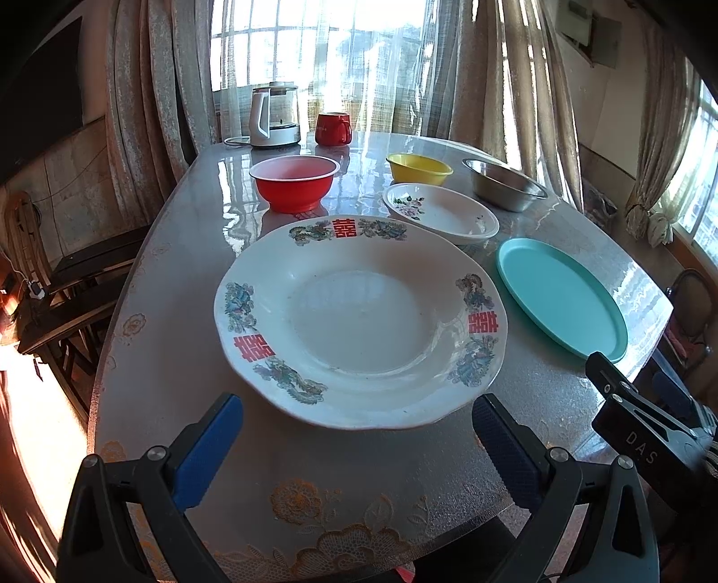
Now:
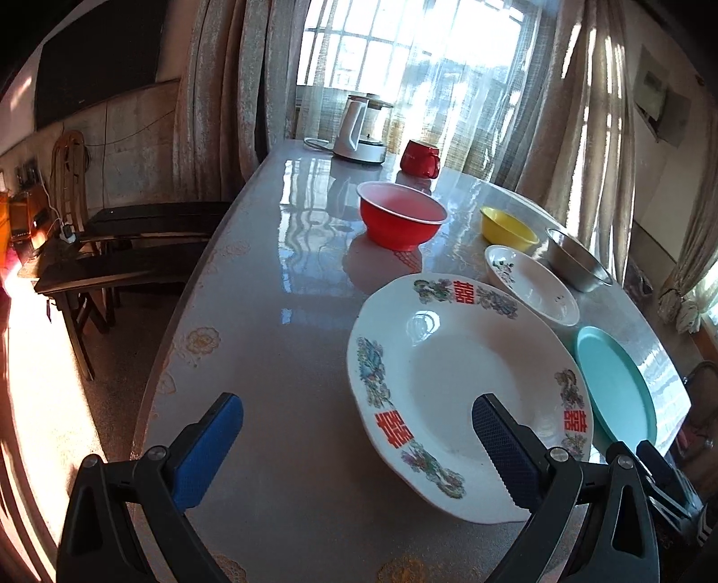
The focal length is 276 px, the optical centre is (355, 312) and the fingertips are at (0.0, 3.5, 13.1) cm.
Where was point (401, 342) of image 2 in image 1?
[279, 283]
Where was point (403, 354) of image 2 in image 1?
[281, 292]
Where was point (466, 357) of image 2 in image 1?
[354, 284]
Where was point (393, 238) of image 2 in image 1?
[290, 202]
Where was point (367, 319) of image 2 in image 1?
[239, 268]
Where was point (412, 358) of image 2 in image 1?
[292, 294]
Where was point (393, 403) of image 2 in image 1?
[257, 329]
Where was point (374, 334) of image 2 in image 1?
[245, 278]
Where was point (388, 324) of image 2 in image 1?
[264, 269]
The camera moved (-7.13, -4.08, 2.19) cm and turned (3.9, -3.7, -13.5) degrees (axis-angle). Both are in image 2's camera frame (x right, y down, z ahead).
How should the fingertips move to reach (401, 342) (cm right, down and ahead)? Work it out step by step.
Same point in image 1: (279, 283)
Lens distortion: small
With the camera's turn undone = (279, 283) rotated by (-3.9, 3.7, 13.5) degrees = (305, 288)
Shift in x = 305 − 401 = -96 px
Pixels from centre = 305 − 355 = -50 px
Depth = (focal length × move right − pixels from centre × move ahead) ÷ shift = (276 × (-7.13) − (-50) × 2.19) ÷ (-96) = (-1967.88 − (-109.5)) ÷ (-96) = -1858.38 ÷ (-96) = 19.4 cm
Right of the camera = (x − centre x) × depth ÷ focal length = (401 − 355) × 19.4 ÷ 276 = 3.2 cm
Down from the camera = (y − centre y) × depth ÷ focal length = (342 − 312) × 19.4 ÷ 276 = 2.1 cm
Offset = (right, down, depth) − fingertips = (3.2, 2.1, 19.4) − (0.0, 3.5, 13.1) = (3.2, -1.4, 6.3) cm
Between the fingers? no
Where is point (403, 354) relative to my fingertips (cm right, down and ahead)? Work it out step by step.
Same point in image 1: (281, 292)
Lens distortion: small
With the camera's turn undone = (281, 292) rotated by (-3.9, 3.7, 13.5) degrees = (304, 296)
Shift in x = 304 − 403 = -99 px
Pixels from centre = 304 − 355 = -51 px
Depth = (focal length × move right − pixels from centre × move ahead) ÷ shift = (276 × (-7.13) − (-51) × 2.19) ÷ (-99) = (-1967.88 − (-111.69)) ÷ (-99) = -1856.19 ÷ (-99) = 18.7 cm
Right of the camera = (x − centre x) × depth ÷ focal length = (403 − 355) × 18.7 ÷ 276 = 3.3 cm
Down from the camera = (y − centre y) × depth ÷ focal length = (354 − 312) × 18.7 ÷ 276 = 2.8 cm
Offset = (right, down, depth) − fingertips = (3.3, 2.8, 18.7) − (0.0, 3.5, 13.1) = (3.3, -0.7, 5.6) cm
Between the fingers? no
